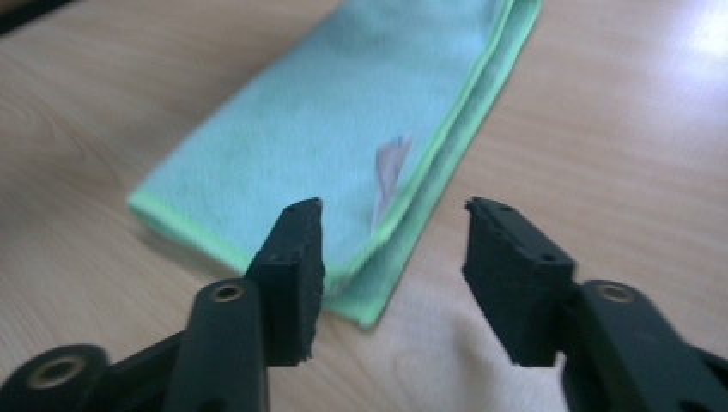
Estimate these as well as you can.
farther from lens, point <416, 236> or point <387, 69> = point <387, 69>
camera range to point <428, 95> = 20.5 cm
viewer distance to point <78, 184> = 21.0 cm
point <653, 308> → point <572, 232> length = 9.3 cm
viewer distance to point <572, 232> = 14.7 cm
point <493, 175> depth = 17.0 cm
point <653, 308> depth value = 6.1 cm
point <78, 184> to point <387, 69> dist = 19.0 cm
